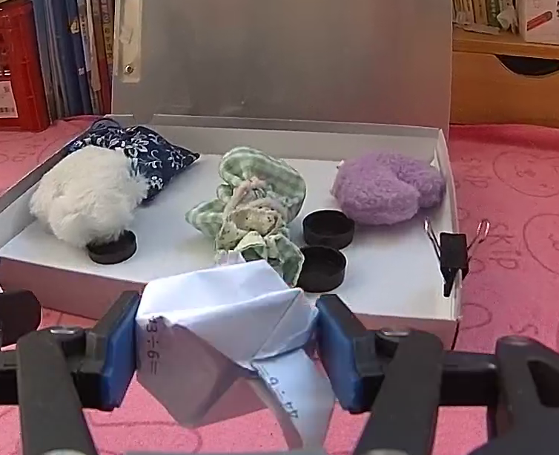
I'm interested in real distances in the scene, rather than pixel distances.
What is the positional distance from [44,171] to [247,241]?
0.20m

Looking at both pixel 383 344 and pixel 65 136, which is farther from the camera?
pixel 65 136

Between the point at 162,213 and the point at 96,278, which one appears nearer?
the point at 96,278

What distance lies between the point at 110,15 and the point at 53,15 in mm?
60

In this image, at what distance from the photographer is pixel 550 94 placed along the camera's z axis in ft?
1.53

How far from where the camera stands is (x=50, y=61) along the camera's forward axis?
0.53 m

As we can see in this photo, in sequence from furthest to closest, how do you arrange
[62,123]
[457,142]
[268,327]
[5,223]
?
[62,123]
[457,142]
[5,223]
[268,327]

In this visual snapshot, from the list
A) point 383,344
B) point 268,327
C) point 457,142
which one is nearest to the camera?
point 383,344

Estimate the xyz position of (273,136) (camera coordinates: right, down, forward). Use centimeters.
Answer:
(-0.4, -7.6, 46.2)

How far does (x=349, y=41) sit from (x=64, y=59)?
297 millimetres

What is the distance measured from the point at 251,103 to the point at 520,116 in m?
0.26

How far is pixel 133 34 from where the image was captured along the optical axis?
494 millimetres

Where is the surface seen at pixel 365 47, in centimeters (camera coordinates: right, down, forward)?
(7.6, -15.5, 45.9)

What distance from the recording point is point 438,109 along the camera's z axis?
17.76 inches

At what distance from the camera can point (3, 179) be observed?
17.85 inches

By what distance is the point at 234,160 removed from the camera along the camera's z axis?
34.5 cm

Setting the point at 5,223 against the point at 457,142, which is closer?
the point at 5,223

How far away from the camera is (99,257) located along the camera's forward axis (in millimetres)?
340

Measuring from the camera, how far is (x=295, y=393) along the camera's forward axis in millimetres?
123

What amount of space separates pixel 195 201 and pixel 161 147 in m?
0.06

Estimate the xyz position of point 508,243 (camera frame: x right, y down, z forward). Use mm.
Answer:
(157, 14, 356)

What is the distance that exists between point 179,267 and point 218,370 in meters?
0.22

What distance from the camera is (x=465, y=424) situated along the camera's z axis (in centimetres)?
23.7
